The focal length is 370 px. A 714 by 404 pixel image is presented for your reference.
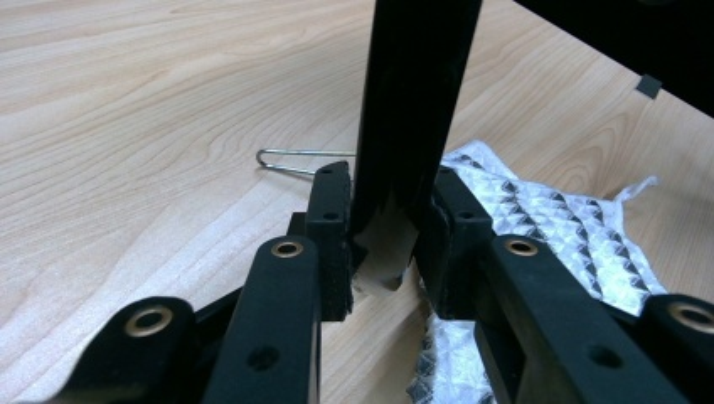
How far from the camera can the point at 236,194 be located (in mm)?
194

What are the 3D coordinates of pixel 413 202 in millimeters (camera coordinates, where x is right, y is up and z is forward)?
(13, 0, 82)

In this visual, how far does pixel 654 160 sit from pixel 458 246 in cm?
31.8

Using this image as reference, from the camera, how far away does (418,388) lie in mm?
129

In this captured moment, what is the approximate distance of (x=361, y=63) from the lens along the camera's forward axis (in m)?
0.293

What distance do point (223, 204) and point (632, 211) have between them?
0.274 m

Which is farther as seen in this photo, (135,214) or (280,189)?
(280,189)

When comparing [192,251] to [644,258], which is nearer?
[192,251]

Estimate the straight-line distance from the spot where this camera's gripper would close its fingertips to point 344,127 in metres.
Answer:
0.144

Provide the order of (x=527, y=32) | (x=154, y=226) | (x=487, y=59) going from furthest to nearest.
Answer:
(x=527, y=32), (x=487, y=59), (x=154, y=226)

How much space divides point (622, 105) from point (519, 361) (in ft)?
1.243

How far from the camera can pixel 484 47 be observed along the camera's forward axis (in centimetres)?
35.6

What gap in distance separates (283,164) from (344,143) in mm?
43

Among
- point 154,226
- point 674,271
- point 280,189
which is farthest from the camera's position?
point 674,271

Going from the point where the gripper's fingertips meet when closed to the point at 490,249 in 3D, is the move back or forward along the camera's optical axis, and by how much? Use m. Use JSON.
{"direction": "back", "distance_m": 0.032}

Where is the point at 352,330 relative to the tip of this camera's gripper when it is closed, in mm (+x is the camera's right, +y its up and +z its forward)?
(-7, -62, 57)

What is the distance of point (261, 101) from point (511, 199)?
0.167 metres

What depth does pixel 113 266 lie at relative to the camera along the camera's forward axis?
15.8cm

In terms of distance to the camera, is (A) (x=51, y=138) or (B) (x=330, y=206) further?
(A) (x=51, y=138)

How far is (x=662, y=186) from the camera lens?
0.930 ft

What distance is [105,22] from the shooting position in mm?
254

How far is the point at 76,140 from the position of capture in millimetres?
192

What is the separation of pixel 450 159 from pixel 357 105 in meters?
0.075

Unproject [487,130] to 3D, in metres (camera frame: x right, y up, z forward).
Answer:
(0.099, 0.055, 0.277)

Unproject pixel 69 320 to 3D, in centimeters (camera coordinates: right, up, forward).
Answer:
(-11.3, -4.6, 14.2)

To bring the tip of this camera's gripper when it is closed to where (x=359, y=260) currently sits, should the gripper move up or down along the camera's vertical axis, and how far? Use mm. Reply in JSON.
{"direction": "down", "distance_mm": 19}

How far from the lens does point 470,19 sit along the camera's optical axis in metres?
0.061
